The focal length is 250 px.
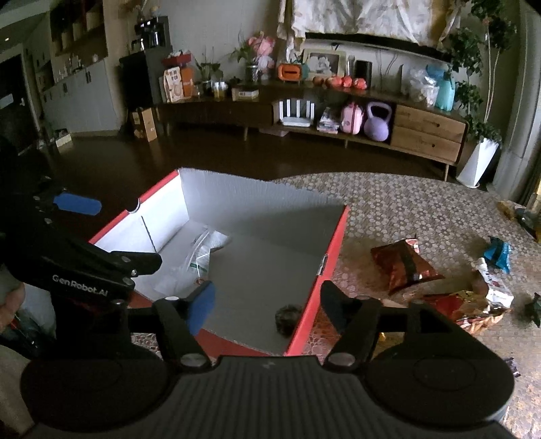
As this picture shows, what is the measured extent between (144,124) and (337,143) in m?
1.748

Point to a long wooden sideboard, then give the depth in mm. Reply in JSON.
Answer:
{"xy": [372, 118], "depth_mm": 1476}

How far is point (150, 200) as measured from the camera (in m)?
0.357

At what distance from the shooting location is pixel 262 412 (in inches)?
1.60

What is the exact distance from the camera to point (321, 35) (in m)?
1.432

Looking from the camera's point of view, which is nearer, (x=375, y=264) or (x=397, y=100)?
(x=375, y=264)

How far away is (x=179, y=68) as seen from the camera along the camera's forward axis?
1.863 m

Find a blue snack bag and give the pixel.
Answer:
(497, 252)

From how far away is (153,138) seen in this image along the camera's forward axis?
221.1 centimetres

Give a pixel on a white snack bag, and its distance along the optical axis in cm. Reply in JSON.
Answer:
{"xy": [199, 257], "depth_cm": 33.2}

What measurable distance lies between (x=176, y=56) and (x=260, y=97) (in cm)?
96.9

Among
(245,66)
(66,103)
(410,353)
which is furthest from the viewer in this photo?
(66,103)

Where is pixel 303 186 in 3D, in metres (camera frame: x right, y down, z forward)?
(0.079, -0.085, 0.540)

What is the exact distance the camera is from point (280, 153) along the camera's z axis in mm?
1769

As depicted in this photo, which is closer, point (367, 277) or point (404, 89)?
point (367, 277)

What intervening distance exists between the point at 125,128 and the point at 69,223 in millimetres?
1583

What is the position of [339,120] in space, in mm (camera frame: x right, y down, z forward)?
(508, -741, 1619)

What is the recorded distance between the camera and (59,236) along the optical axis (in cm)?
12.0

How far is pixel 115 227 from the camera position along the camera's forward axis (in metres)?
0.304

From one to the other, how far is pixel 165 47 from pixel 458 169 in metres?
2.710
